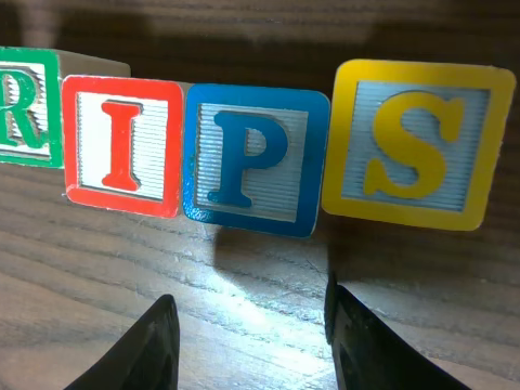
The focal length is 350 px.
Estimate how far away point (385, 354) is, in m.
0.06
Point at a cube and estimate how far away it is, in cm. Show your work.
Position in the image: (11, 76)
Edges: (35, 166), (44, 49)
Size in pixels = √((44 − 35)² + (166 − 49)²) = 117 px
Actual size ≈ 2.8 cm
Distance from the camera = focal length × actual size / size in pixels = 350 × 2.8 / 117 = 8.4 cm
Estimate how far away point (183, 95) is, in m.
0.07
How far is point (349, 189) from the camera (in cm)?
6.9
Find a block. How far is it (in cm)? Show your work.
Position in the image: (419, 113)
Edges: (331, 132), (498, 151)
Size in pixels = √((498 − 331)² + (151 − 132)²) = 168 px
Actual size ≈ 2.9 cm
Distance from the camera = focal length × actual size / size in pixels = 350 × 2.9 / 168 = 6.0 cm
